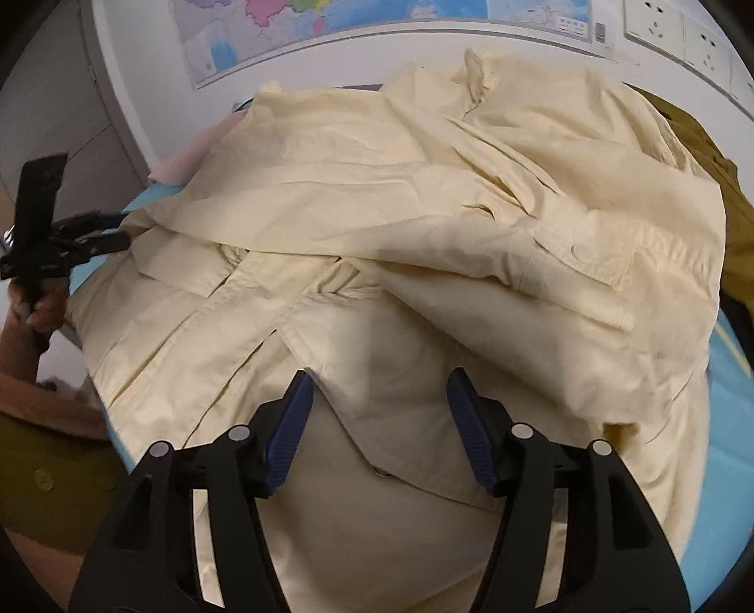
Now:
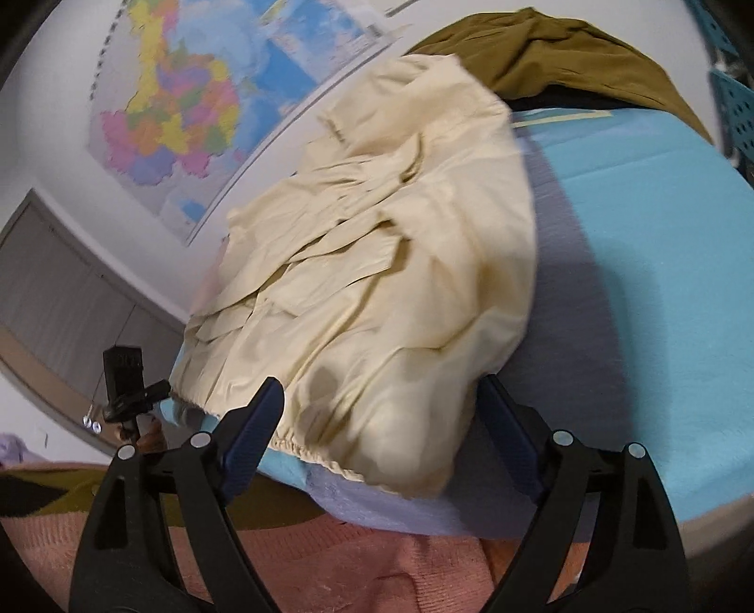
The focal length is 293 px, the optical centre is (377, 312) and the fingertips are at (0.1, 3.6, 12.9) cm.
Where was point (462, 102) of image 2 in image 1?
[697, 248]
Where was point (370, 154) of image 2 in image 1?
[552, 178]
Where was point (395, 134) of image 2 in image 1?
[603, 189]
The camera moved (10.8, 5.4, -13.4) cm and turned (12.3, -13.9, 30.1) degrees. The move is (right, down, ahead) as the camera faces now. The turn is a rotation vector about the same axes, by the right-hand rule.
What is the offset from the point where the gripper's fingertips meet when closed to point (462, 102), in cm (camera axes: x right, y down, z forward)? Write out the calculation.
Match in image 1: (697, 248)
Lens distortion: too large to triangulate
Depth ≈ 19.6 cm
Right of the camera ≈ 7.3 cm
Down from the camera ≈ -18.0 cm
Offset = (right, down, depth) - fingertips = (7.3, -18.0, 19.6) - (0.1, 3.6, 12.9) = (7.2, -21.6, 6.7) cm
Between the fingers? no
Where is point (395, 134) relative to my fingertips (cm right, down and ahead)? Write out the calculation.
Match in image 1: (603, 189)
Lens distortion: too large to triangulate
Depth ≈ 24.9 cm
Right of the camera ≈ 1.7 cm
Down from the camera ≈ -17.4 cm
Offset = (right, down, depth) - fingertips = (1.7, -17.4, 24.9) - (0.1, 3.6, 12.9) = (1.6, -21.0, 12.0) cm
Between the fingers? no
